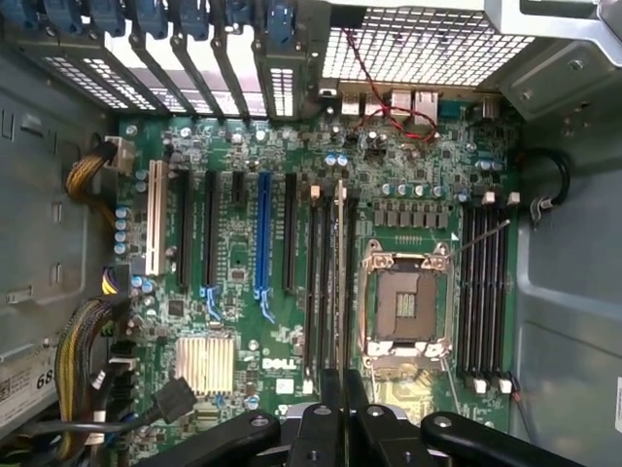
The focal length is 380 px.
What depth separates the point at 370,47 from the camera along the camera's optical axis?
0.220 metres

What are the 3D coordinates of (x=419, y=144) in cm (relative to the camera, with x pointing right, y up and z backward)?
(8.8, 7.6, -30.9)

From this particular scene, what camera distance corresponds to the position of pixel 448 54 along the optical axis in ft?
0.745

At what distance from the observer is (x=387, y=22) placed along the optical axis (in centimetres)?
19.0

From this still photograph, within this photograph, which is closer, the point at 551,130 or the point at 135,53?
the point at 135,53

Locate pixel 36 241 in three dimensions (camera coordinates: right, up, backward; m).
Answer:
(-0.157, -0.002, -0.217)

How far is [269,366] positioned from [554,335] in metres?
0.211

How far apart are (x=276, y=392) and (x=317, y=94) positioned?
9.22 inches

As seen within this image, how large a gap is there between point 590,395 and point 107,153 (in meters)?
0.336

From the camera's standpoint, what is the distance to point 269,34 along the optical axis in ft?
0.610

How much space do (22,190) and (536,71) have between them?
0.980 feet

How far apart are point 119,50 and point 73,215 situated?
0.116 meters

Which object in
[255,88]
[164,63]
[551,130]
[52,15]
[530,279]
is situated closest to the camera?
[52,15]

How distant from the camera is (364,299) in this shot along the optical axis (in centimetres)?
30.6

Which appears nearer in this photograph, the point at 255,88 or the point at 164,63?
the point at 164,63

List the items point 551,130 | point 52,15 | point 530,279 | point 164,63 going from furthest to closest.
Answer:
point 530,279
point 551,130
point 164,63
point 52,15

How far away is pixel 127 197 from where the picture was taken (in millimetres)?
297

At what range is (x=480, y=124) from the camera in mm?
305

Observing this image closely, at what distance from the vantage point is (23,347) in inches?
8.23

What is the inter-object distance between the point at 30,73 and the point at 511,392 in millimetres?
393

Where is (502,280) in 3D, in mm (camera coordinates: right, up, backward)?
(156, -35, -309)

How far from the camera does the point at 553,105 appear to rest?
0.234 m

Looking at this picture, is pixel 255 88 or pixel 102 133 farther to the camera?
pixel 102 133
